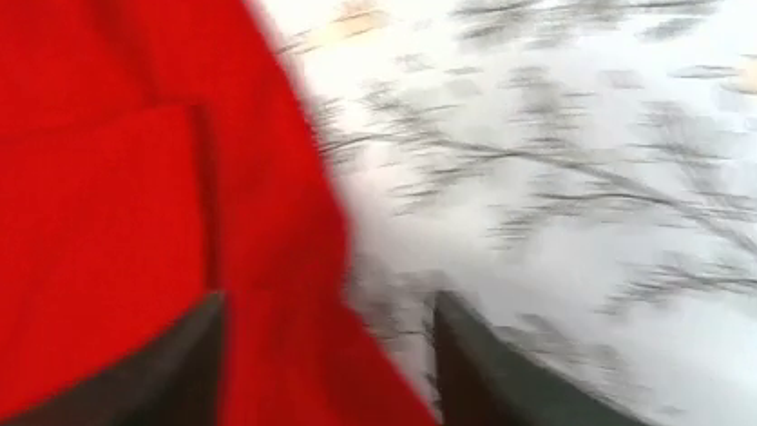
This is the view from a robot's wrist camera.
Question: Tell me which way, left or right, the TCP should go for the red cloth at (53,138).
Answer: left

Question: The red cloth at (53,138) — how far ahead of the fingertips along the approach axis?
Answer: 7.3 centimeters

